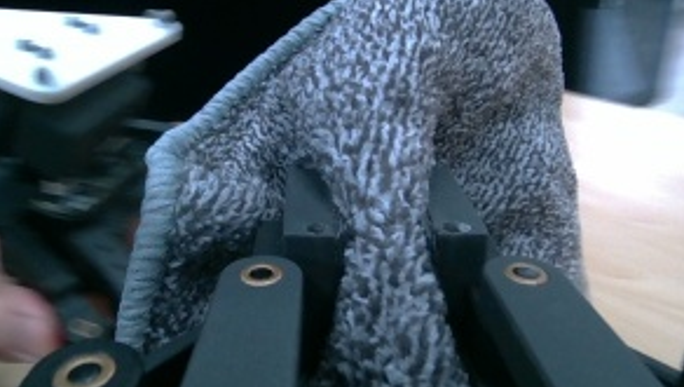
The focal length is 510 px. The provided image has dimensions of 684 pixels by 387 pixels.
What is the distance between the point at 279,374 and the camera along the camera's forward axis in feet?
0.180

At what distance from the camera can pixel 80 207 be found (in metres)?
0.172

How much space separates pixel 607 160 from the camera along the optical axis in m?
0.444

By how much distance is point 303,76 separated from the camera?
0.095 metres

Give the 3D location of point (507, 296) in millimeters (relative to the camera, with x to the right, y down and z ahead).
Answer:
(22, 14, 69)

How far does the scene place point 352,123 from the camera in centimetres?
8.5

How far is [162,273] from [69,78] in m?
0.084

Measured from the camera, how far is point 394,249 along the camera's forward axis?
7.6 centimetres

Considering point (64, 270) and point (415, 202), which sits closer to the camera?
point (415, 202)

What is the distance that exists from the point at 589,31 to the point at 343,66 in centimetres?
151.1

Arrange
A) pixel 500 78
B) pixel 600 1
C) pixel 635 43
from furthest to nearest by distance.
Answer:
pixel 635 43 > pixel 600 1 > pixel 500 78

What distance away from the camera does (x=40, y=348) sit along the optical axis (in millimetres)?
148

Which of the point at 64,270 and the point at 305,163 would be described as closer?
the point at 305,163

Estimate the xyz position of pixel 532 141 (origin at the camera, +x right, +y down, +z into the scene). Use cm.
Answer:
(4.6, -1.2, 12.3)

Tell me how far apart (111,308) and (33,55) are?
0.082 metres

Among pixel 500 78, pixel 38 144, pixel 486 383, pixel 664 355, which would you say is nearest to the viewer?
pixel 486 383

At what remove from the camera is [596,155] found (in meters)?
0.453

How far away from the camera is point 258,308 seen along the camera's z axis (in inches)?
2.54

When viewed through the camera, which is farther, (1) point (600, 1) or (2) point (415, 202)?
(1) point (600, 1)

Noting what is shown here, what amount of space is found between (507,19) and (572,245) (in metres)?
0.058

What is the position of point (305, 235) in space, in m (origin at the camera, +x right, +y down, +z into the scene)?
(-0.005, 0.006, 0.075)

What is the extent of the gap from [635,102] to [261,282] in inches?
84.57
